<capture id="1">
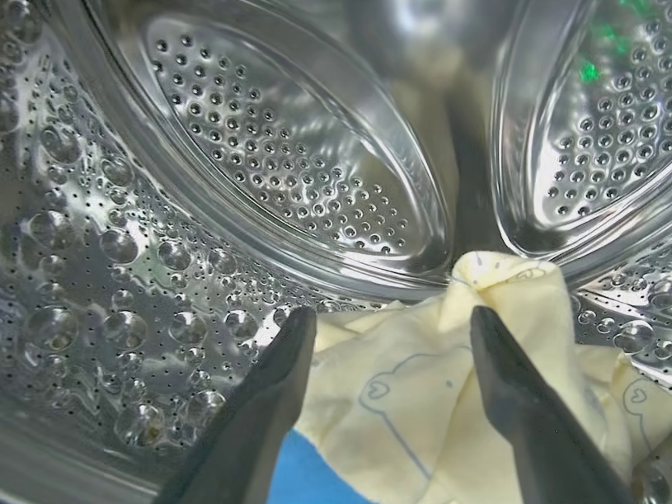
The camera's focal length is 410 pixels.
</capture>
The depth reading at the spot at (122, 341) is 26.2 cm.
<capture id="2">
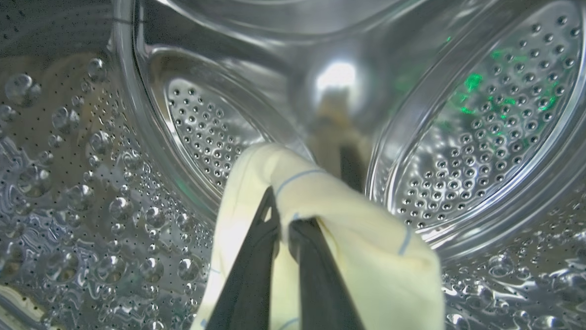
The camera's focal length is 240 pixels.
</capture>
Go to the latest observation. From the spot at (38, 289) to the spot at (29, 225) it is 4.7 cm.
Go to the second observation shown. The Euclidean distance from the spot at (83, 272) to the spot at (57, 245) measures 3.1 cm.
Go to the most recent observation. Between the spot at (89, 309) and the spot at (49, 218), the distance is 8.0 cm.
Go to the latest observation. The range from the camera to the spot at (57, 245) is 18.3 cm.
